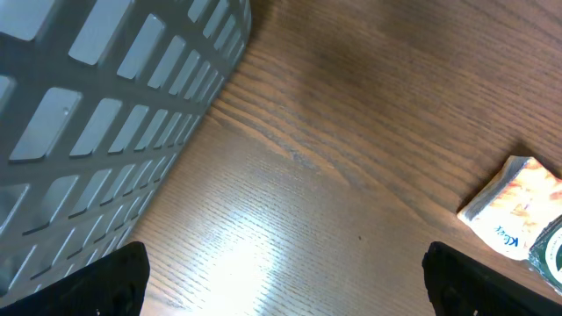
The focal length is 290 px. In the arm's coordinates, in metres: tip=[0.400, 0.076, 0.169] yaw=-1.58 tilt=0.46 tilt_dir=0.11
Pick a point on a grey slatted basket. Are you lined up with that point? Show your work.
Grey slatted basket: pixel (118, 66)
Going straight down, the gripper lands at: (293, 193)
Offset right in the image ≈ -0.069 m
Offset up in the image ≈ 0.070 m
Image right, in the arm's axes = (cos(yaw), sin(yaw)) = (cos(-1.58), sin(-1.58)) = (-0.009, -1.000)
Image up, in the arm's axes = (-sin(yaw), cos(yaw)) = (1.000, -0.009)
Move = offset right * image right + offset up * image up = -0.069 * (-0.009, -1.000) + 0.070 * (1.000, -0.009) = (0.071, 0.068) m
New position = tip + move = (0.400, 0.076) + (0.071, 0.068) = (0.471, 0.144) m
Distance to move = sqrt(0.071^2 + 0.068^2) = 0.098 m
Lined up (within 0.02 m)? 0.098 >= 0.02, so no
